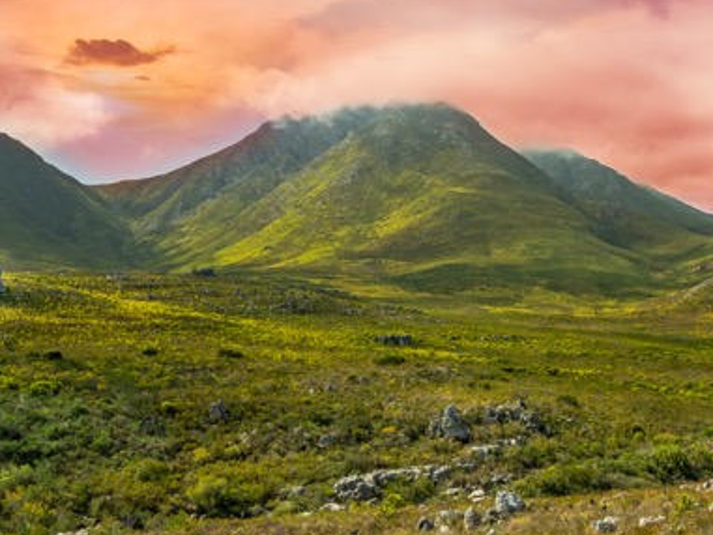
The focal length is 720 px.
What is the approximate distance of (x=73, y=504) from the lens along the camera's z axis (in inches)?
1247

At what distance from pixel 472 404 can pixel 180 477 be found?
778 inches

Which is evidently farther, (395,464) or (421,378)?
(421,378)

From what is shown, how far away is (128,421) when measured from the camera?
44.1 metres

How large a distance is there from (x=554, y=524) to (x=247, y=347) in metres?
57.8

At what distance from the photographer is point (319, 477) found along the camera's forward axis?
3465 cm

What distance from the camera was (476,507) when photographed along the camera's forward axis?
2576 cm

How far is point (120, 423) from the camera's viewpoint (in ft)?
143

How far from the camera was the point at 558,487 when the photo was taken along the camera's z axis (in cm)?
3143

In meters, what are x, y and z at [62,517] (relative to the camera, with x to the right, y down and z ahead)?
(-9.59, 8.73, 29.87)

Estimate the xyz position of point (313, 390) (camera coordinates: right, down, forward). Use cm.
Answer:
(-188, 851, 5366)

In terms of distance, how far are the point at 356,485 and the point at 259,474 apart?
16.4 ft

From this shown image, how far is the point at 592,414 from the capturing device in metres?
48.1

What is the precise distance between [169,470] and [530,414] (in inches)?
833

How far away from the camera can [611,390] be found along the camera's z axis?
191ft

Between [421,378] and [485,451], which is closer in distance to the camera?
[485,451]

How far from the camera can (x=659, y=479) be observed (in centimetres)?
3288

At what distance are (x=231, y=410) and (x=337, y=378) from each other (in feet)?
40.0

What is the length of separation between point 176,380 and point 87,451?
17130mm

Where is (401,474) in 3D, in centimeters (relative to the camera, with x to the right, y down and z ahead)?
(270, 931, 3389)
